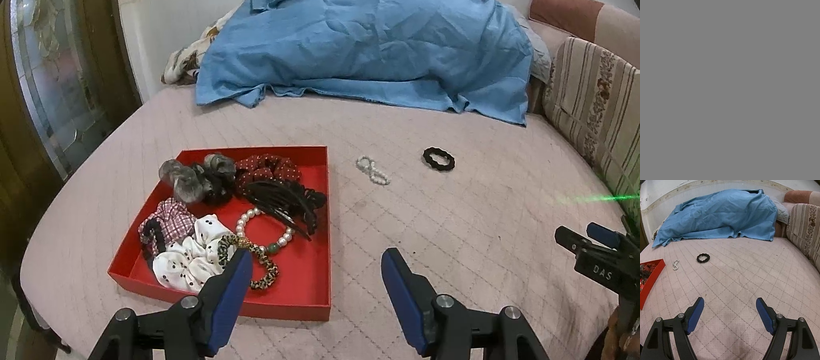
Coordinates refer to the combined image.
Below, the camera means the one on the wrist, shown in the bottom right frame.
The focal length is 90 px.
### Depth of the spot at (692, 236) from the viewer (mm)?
518 mm

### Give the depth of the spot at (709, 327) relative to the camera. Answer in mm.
140 mm

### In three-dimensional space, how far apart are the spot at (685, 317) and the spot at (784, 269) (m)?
0.322 m

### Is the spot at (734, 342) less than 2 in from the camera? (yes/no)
no

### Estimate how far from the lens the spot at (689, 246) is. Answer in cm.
42.1 cm

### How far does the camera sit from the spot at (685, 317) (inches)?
2.5 in

